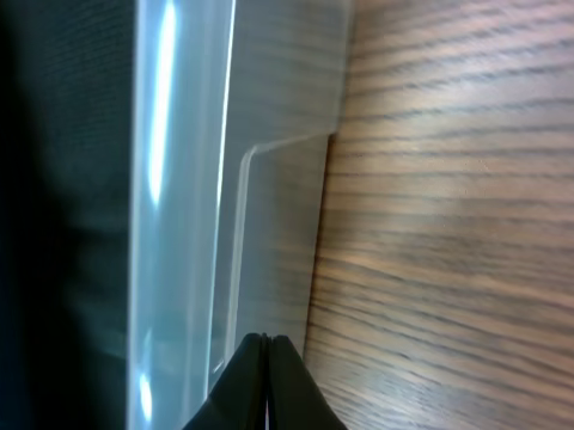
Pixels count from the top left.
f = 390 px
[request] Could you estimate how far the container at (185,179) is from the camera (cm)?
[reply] 16.6 centimeters
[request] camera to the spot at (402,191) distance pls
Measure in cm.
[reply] 17.5 centimeters
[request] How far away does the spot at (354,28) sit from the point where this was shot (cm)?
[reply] 17.3 centimeters
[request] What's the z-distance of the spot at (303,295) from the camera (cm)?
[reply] 19.5 centimeters
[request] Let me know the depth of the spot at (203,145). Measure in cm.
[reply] 16.2 centimeters
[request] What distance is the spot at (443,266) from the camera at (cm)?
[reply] 17.3 centimeters
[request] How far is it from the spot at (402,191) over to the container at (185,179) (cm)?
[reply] 9.5 centimeters
